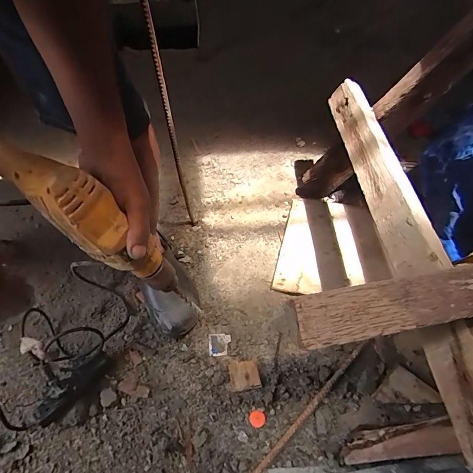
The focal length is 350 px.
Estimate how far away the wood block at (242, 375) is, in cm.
66.3
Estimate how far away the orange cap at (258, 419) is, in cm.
61.8
